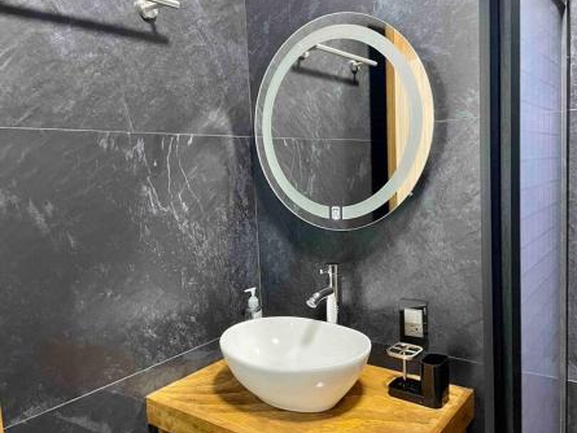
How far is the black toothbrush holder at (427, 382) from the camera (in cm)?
118.8
